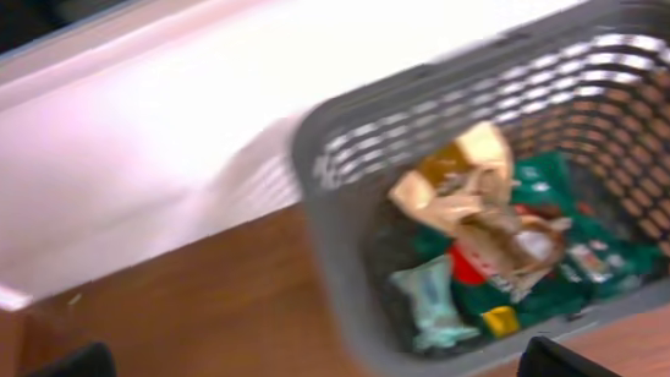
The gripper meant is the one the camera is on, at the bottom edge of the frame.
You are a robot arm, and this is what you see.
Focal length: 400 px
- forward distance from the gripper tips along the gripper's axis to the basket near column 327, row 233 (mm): 250
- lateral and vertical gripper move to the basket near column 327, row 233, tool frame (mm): left by 1 and down by 97
